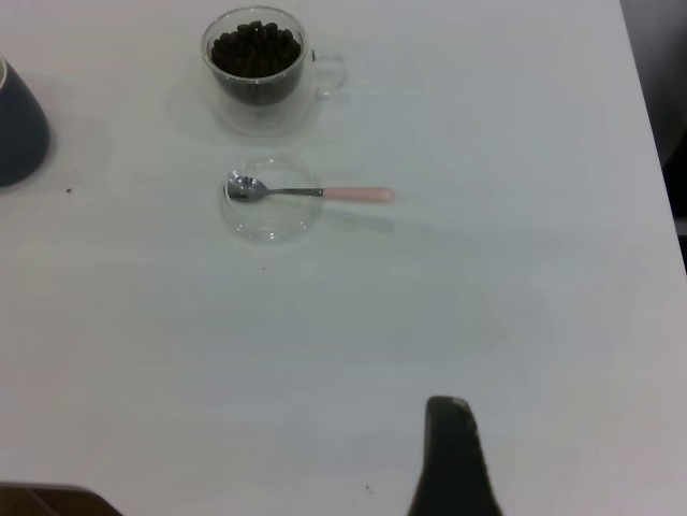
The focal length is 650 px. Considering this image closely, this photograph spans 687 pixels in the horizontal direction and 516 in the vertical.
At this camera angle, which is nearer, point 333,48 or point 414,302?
point 414,302

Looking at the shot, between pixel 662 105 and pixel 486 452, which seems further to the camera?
pixel 662 105

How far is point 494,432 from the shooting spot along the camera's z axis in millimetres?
463

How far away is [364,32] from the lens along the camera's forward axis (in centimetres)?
65.8

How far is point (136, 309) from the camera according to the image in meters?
0.510

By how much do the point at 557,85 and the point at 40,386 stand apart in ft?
1.695

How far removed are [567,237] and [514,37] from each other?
0.233 meters

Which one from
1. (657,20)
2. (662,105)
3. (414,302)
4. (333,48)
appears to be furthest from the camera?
(662,105)

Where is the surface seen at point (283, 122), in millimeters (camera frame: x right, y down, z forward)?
(-49, -130, 598)

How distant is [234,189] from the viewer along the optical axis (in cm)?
56.3

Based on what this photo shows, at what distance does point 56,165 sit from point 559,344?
44.7cm

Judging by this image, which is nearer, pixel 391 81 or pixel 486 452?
pixel 486 452

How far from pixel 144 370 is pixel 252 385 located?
0.268 ft

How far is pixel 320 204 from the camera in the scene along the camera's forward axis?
558 mm

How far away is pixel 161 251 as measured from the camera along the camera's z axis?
535 millimetres

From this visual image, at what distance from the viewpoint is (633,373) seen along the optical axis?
48.4 cm

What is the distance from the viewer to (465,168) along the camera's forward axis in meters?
0.576

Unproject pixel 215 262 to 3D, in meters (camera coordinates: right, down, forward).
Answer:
(-0.099, -0.001, 0.530)

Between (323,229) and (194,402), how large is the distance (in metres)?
0.174

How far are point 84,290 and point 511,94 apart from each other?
1.371ft

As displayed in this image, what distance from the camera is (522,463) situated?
17.80 inches

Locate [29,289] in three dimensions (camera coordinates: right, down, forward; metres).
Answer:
(-0.242, 0.020, 0.518)

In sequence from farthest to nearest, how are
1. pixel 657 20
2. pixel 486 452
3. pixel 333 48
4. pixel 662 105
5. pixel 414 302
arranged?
pixel 662 105 → pixel 657 20 → pixel 333 48 → pixel 414 302 → pixel 486 452
